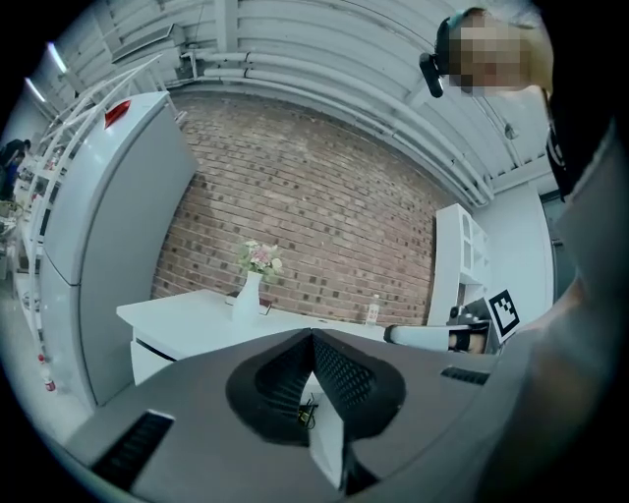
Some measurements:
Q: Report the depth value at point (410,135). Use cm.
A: ~113.5cm
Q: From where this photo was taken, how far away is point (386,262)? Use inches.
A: ~43.9in
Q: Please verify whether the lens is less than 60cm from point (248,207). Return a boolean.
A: false
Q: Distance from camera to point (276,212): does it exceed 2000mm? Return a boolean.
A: false
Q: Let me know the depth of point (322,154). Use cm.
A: ~111.0cm
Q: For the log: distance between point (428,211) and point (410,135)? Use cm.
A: ~83.8cm
